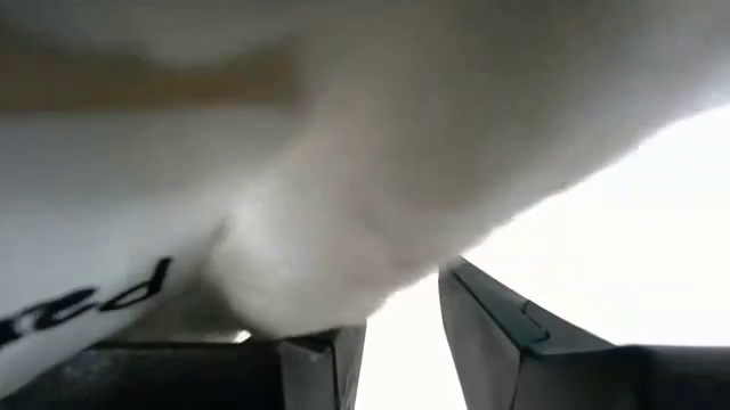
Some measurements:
- Distance from camera to the spot at pixel (340, 326): does it exceed 10 cm?
A. Yes
B. No
- B.
- What is the direct line distance between the spot at pixel (481, 374) and the spot at pixel (340, 326)?
A. 1.8 cm
B. 3.2 cm
- B.
- For this image, determine the depth of the spot at pixel (339, 257).
A. 7.2 cm
B. 4.1 cm
C. 2.3 cm
- A.
